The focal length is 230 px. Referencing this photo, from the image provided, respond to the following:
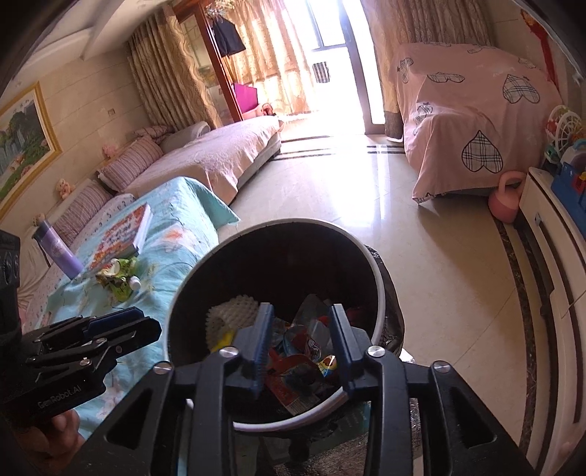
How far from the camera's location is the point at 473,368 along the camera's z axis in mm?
432

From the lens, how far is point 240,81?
9.122 feet

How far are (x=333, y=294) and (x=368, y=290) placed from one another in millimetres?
80

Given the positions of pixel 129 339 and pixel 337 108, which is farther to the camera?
pixel 337 108

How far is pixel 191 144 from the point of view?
1721 millimetres

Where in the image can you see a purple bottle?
(59, 249)

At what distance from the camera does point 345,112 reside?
8.370 feet

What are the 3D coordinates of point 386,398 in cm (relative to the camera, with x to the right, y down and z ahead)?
(2.7, 4.5, 5.4)

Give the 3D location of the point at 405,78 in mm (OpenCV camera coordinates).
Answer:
(680, -1085, 981)

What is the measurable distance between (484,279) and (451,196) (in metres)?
0.53

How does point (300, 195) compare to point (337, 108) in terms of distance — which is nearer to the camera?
point (300, 195)

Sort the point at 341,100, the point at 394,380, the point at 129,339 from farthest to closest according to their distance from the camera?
the point at 341,100
the point at 129,339
the point at 394,380

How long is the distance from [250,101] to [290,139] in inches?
53.65

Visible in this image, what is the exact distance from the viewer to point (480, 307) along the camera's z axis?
54.8 cm

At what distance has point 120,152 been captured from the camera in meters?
1.75

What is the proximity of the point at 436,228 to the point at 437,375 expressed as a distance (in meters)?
0.96

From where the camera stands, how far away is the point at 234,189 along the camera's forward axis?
1.32m

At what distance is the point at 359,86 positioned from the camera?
150.7 centimetres
